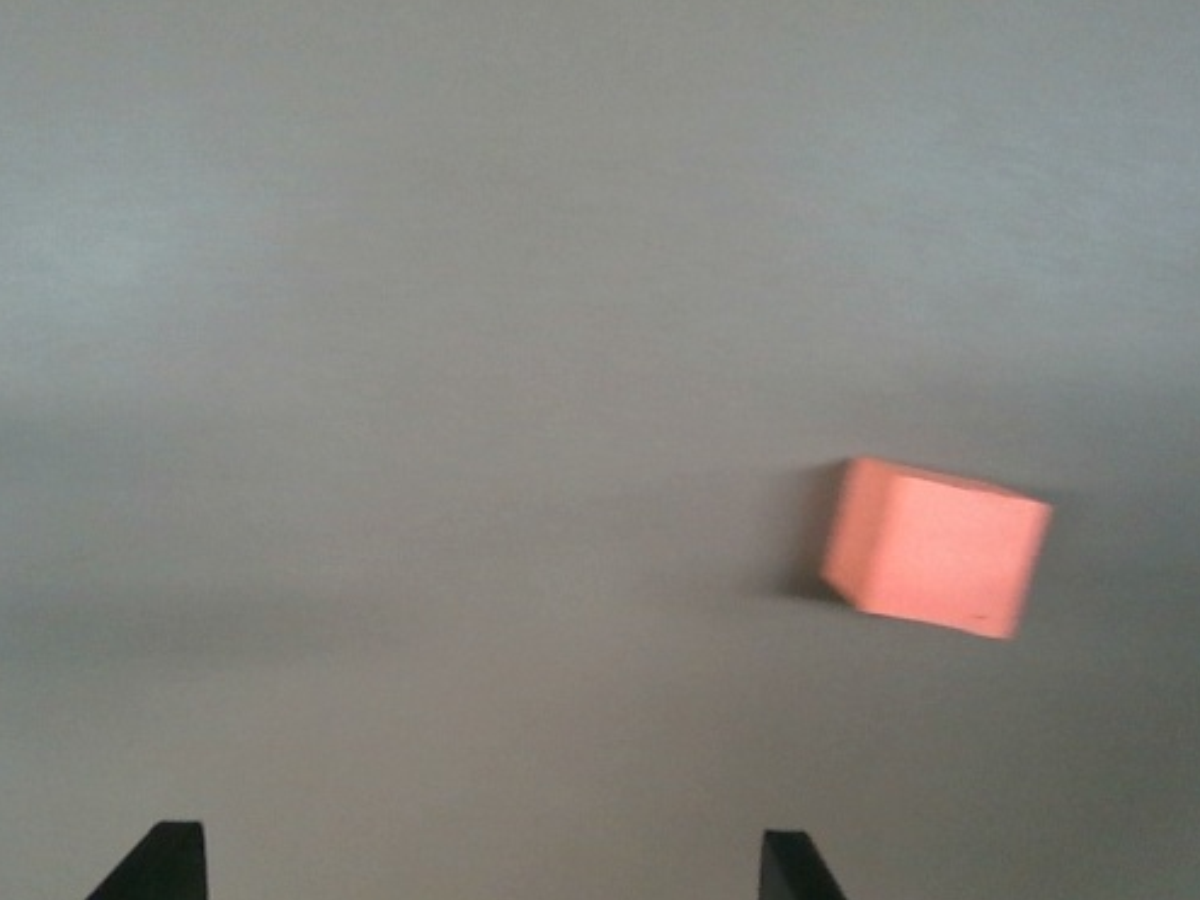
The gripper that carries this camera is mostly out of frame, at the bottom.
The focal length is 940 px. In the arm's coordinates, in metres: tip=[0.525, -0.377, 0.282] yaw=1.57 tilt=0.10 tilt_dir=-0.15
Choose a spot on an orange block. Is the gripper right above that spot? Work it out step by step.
Orange block: at (927, 547)
Where the gripper would land: (531, 543)
Error right in the image ≈ 0.165 m
Error up in the image ≈ 0.008 m
Image right, in the arm's axes = (cos(yaw), sin(yaw)) = (cos(1.57), sin(1.57)) = (0.001, 1.000)
Image up, in the arm's axes = (-sin(yaw), cos(yaw)) = (-1.000, 0.001)
Move = error right × image right + error up × image up = 0.165 × (0.001, 1.000) + 0.008 × (-1.000, 0.001) = (-0.008, 0.165) m
Target = tip + move = (0.525, -0.377) + (-0.008, 0.165) = (0.517, -0.212) m
Length of the move = √((-0.008)² + 0.165²) = 0.165 m
Lined up (within 0.02 m)? 0.165 ≥ 0.02, so no
